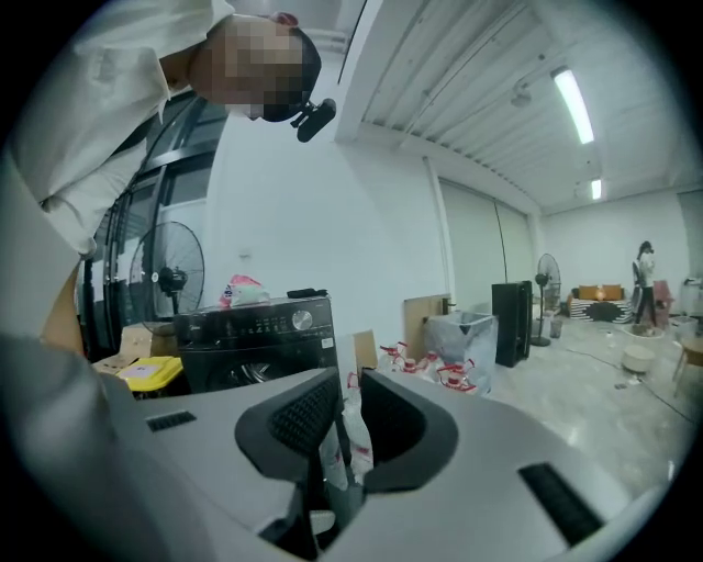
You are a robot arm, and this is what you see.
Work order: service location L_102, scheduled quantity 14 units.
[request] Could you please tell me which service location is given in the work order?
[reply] Location L_102
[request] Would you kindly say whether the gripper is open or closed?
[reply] Slightly open
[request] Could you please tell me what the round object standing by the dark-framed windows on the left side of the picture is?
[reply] It is a black fan.
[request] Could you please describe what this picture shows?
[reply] A fisheye view from a gripper shows a white-walled room with a black front-loading appliance, standing fans, a tall black speaker-like box and plastic bottles with red caps, with a person in a white shirt leaning in at the upper left and another person standing in the background.
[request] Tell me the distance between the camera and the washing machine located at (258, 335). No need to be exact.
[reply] Around 50 cm.
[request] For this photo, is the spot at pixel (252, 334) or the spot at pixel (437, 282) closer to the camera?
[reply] The spot at pixel (252, 334).
